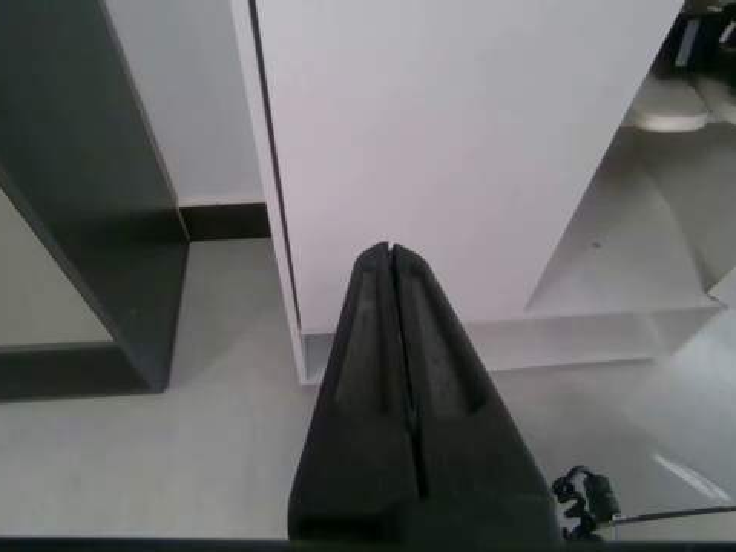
[request] pale floor visible?
[reply] Yes.
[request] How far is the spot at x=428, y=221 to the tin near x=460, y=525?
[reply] I don't see the tin anywhere in the frame.
